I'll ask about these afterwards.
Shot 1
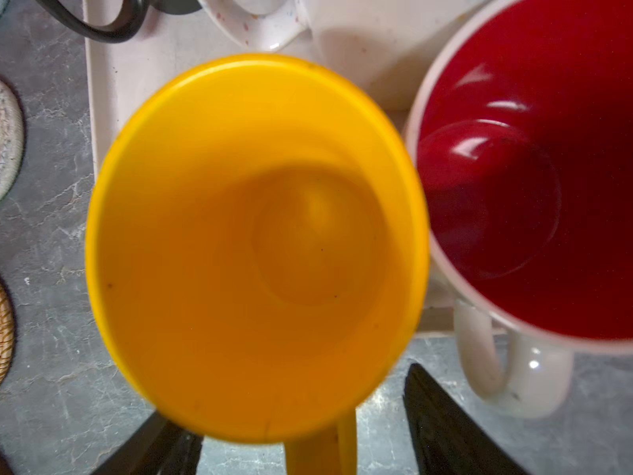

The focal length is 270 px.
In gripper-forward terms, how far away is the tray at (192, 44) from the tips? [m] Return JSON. {"value_m": 0.147}
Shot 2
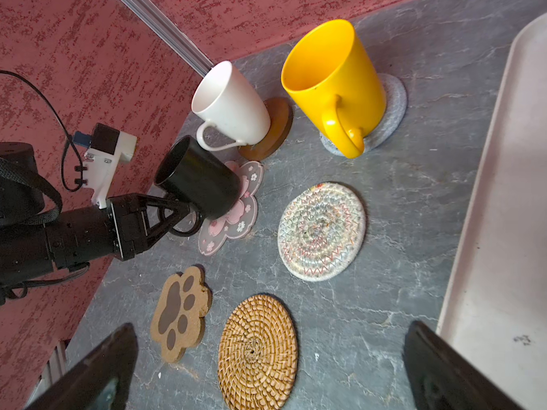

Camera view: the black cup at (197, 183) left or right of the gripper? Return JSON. {"value": "left"}
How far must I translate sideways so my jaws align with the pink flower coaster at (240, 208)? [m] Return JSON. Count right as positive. {"right_m": -0.035}
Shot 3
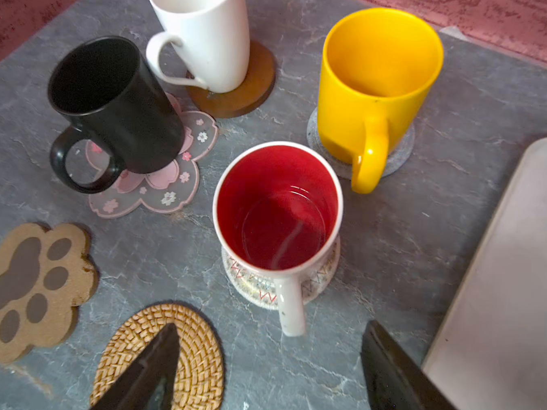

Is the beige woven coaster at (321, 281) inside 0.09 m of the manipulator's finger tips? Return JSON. {"value": false}
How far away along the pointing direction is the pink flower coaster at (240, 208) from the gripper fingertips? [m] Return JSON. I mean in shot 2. {"value_m": 0.287}
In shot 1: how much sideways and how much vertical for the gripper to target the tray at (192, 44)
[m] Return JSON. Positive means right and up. {"right_m": -0.070, "up_m": 0.111}
